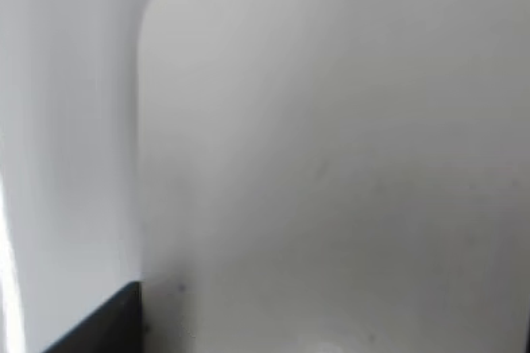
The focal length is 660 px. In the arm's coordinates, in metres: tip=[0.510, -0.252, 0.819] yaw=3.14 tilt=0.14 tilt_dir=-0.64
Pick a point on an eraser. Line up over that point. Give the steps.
Eraser: pixel (340, 235)
Where the gripper would land: (336, 321)
Error right in the image ≈ 0.002 m
Error up in the image ≈ 0.023 m
Image right, in the arm's axes = (cos(yaw), sin(yaw)) = (cos(3.14), sin(3.14)) = (-1.000, 0.002)
Image up, in the arm's axes = (-sin(yaw), cos(yaw)) = (-0.002, -1.000)
Move = error right × image right + error up × image up = 0.002 × (-1.000, 0.002) + 0.023 × (-0.002, -1.000) = (-0.002, -0.023) m
Target = tip + move = (0.510, -0.252) + (-0.002, -0.023) = (0.508, -0.275) m
Distance to move = √((-0.002)² + (-0.023)²) = 0.023 m
Already lined up (within 0.02 m)? 0.023 ≥ 0.02, so no
